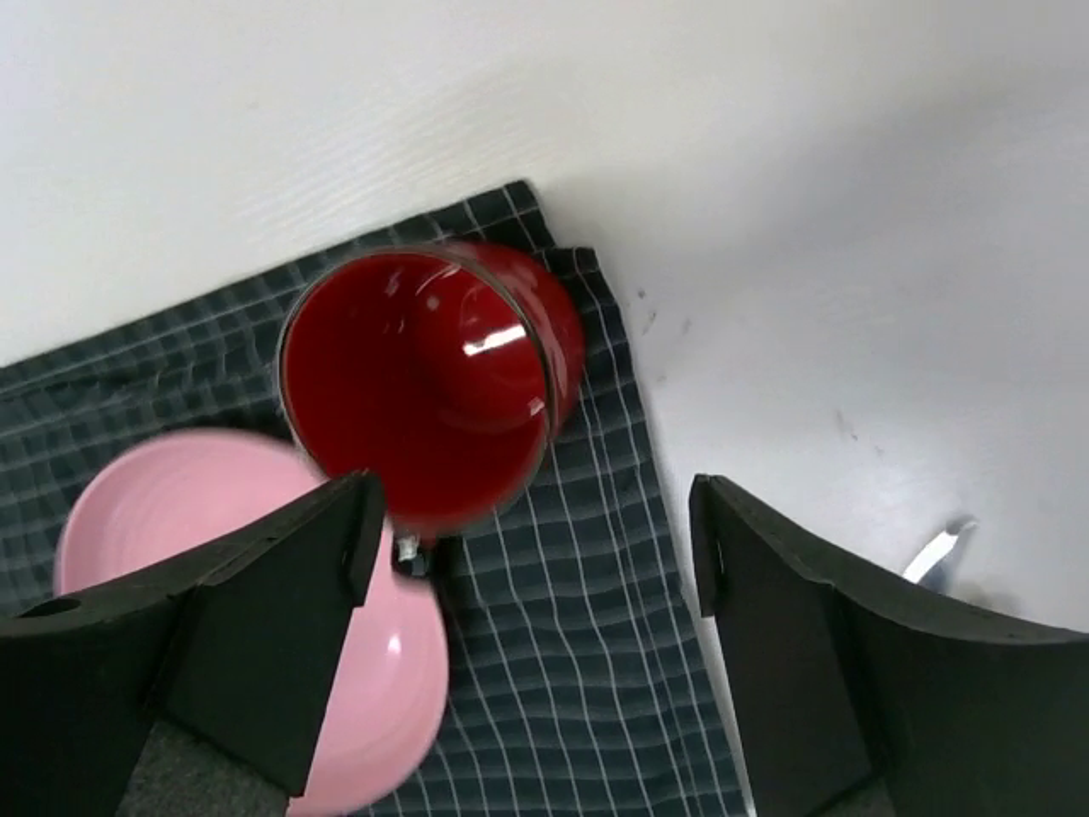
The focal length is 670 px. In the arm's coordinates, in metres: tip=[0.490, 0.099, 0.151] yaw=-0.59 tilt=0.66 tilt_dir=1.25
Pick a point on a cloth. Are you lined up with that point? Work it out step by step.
Cloth: at (584, 714)
Where the gripper would land, going straight down: (609, 378)
Error right in the image: about -0.008 m
Error up in the image: about -0.158 m
Image right, in the arm's axes = (cos(yaw), sin(yaw)) = (cos(-0.59), sin(-0.59)) = (0.831, -0.556)
Image up, in the arm's axes = (-sin(yaw), cos(yaw)) = (0.556, 0.831)
Move = error right * image right + error up * image up = -0.008 * (0.831, -0.556) + (-0.158) * (0.556, 0.831) = (-0.094, -0.127) m
New position = tip + move = (0.490, 0.099) + (-0.094, -0.127) = (0.396, -0.028) m
Distance to move = sqrt((-0.094)^2 + (-0.127)^2) = 0.158 m
Lined up (within 0.02 m)? 0.158 >= 0.02, so no
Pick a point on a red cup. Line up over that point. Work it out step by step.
Red cup: at (433, 361)
Where the gripper would land, going straight down: (609, 378)
Error right in the image: about -0.072 m
Error up in the image: about 0.005 m
Image right, in the arm's axes = (cos(yaw), sin(yaw)) = (cos(-0.59), sin(-0.59)) = (0.831, -0.556)
Image up, in the arm's axes = (-sin(yaw), cos(yaw)) = (0.556, 0.831)
Move = error right * image right + error up * image up = -0.072 * (0.831, -0.556) + 0.005 * (0.556, 0.831) = (-0.057, 0.044) m
New position = tip + move = (0.490, 0.099) + (-0.057, 0.044) = (0.433, 0.143) m
Distance to move = sqrt((-0.057)^2 + 0.044^2) = 0.072 m
Already lined up (within 0.02 m)? 0.072 >= 0.02, so no
